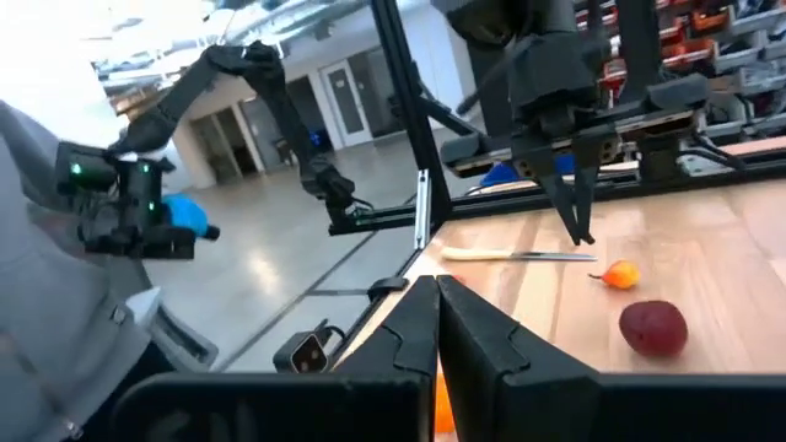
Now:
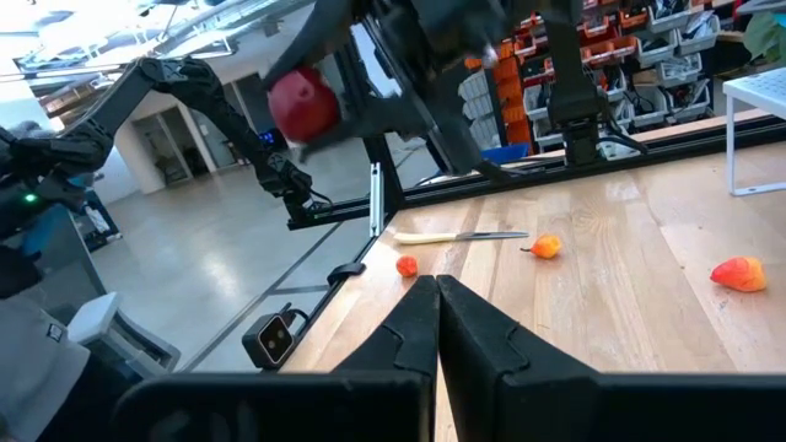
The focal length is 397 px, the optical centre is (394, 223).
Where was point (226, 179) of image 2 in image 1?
[273, 179]
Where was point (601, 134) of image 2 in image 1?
[682, 146]
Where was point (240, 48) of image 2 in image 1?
[291, 52]
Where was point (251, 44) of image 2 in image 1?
[302, 49]
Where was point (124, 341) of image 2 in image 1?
[166, 337]
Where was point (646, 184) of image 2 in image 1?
[743, 206]
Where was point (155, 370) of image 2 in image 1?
[192, 366]
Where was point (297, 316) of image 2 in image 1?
[334, 334]
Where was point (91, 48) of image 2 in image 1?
[157, 52]
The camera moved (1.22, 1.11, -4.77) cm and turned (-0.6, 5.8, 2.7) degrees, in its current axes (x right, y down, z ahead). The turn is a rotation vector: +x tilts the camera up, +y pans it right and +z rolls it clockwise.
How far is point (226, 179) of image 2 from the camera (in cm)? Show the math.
Match in image 1: (273, 179)
Lens distortion: small
With the camera's turn undone = (273, 179) rotated by (0.6, -5.8, -2.7) degrees = (225, 180)
Parallax in x = 225 - 226 = -1 px, too small to triangulate
Depth by eye: about 540.8 cm
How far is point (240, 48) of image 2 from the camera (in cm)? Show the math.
Match in image 1: (291, 52)
Lens distortion: small
With the camera's turn undone = (291, 52) rotated by (0.6, -5.8, -2.7) degrees = (238, 47)
Parallax in x = 238 - 240 = -2 px, too small to triangulate
Depth by eye: about 484.4 cm
